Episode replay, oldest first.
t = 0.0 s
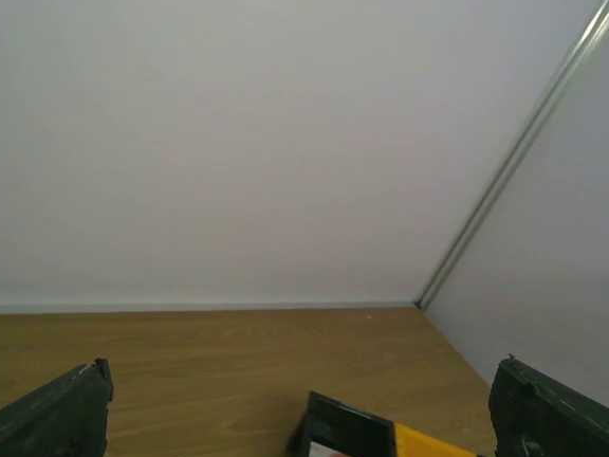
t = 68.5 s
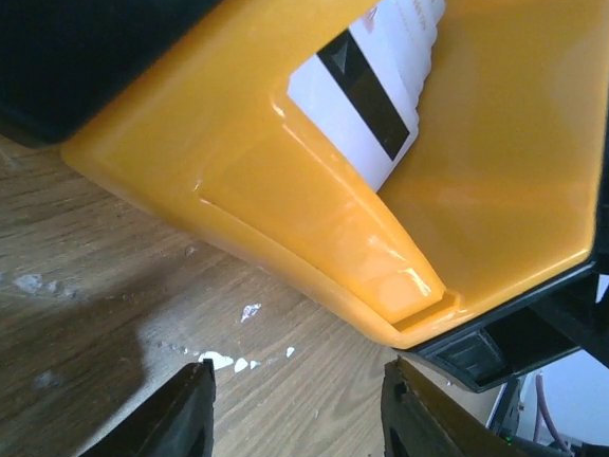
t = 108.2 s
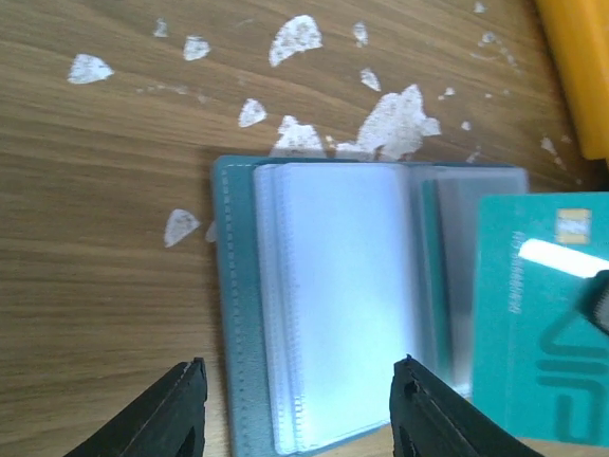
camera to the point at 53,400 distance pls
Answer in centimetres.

The camera is 11.0 centimeters from the point at 53,400.

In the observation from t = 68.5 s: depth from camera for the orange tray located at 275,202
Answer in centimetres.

The camera is 6.8 centimeters from the orange tray located at 275,202.

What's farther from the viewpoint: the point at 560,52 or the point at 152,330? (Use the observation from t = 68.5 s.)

The point at 560,52 lies farther out.

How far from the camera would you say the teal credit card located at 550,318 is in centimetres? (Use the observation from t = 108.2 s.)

Roughly 13.4 centimeters.

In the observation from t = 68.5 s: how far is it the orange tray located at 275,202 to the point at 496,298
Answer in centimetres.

About 8.3 centimeters apart.

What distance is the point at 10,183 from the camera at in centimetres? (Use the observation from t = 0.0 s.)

Close to 48.3 centimeters.

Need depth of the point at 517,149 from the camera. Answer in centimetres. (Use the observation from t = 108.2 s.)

It's roughly 22.0 centimeters from the lens.

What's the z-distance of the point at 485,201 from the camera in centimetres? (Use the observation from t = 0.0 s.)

91.2 centimeters, roughly.

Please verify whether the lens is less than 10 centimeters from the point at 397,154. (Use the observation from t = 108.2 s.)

No.

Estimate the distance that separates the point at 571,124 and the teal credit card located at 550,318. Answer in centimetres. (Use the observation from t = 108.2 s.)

Straight line: 16.4 centimeters.

